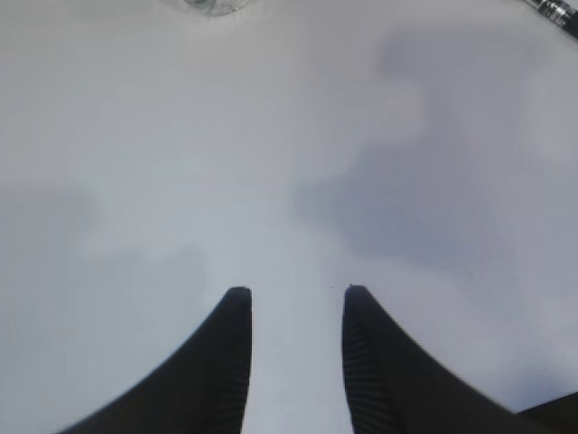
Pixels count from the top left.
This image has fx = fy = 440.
State the lateral offset of the black pen with respect to the gripper tips. Measure in mm.
Answer: right: 164 millimetres
wrist cam says up or down from the gripper's centerline for the black pen?
Answer: up
After a 500 millimetres push forward along its pointing axis, is the end effector still shy of the black pen? Return a boolean.
Answer: false
